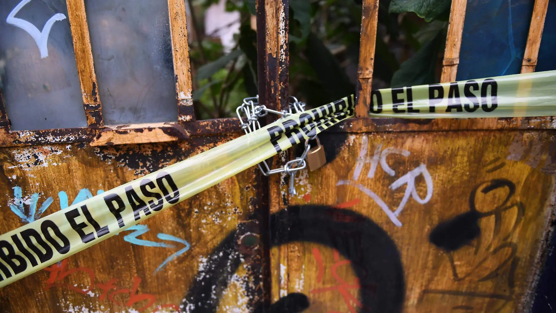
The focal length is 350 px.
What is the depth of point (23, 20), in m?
0.577
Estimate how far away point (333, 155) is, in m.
0.665
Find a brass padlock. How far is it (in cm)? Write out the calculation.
Position in the image: (316, 156)
Opposite edges: (313, 170), (318, 137)
Apparent span = √((318 − 313)² + (170 − 137)²) = 33 px
Physical span ≈ 6.0 cm
Depth = focal length × physical span / apparent span = 350 × 6.0 / 33 = 63.6 cm
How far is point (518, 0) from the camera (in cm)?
63.1
